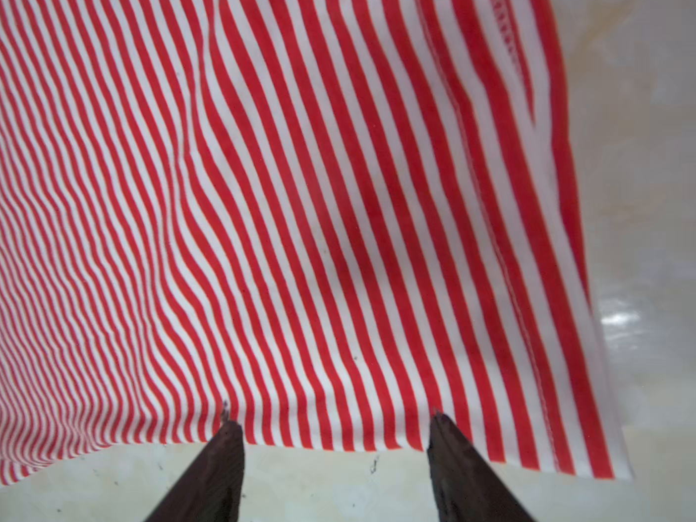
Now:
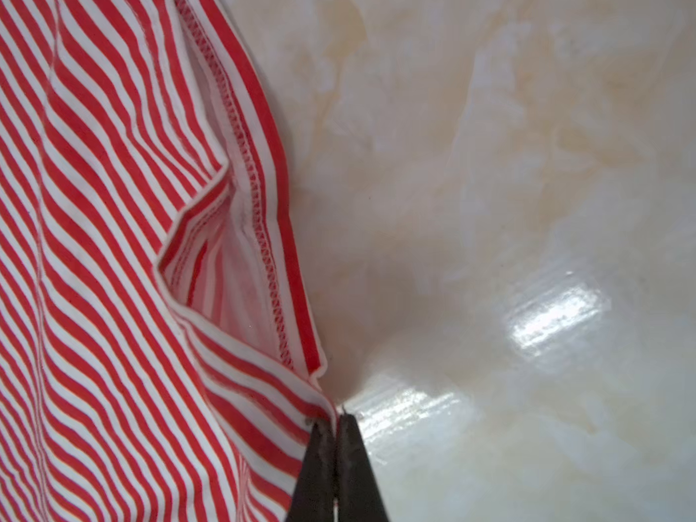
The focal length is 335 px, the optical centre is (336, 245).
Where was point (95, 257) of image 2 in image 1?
[245, 142]
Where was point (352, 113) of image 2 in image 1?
[639, 39]
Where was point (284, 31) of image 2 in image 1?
out of view
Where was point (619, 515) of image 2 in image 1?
out of view
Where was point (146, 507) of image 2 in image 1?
[242, 405]
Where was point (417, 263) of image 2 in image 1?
[650, 245]
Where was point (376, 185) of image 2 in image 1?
[634, 140]
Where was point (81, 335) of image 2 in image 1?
[209, 220]
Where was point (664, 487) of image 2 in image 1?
out of view
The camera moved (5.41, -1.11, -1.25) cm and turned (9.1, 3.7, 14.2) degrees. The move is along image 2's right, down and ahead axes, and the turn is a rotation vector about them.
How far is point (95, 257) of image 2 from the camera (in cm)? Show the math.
Match in image 1: (245, 142)
Lens distortion: small
With the camera's turn undone = (245, 142) rotated by (-9.1, -3.7, -14.2) degrees = (209, 223)
Shift in x = 209 - 95 = 114 px
Pixels from centre = 209 - 336 = -127 px
Depth = (focal length * move right - pixels from centre * move ahead) / shift = (335 * 5.41 - (-127) * (-1.25)) / 114 = (1812.35 - 158.75) / 114 = 1653.6 / 114 = 14.5 cm
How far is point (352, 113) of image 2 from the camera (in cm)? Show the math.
Match in image 1: (639, 39)
Lens distortion: small, but non-square pixels can throw off triangulation
Depth ~ 11.0 cm
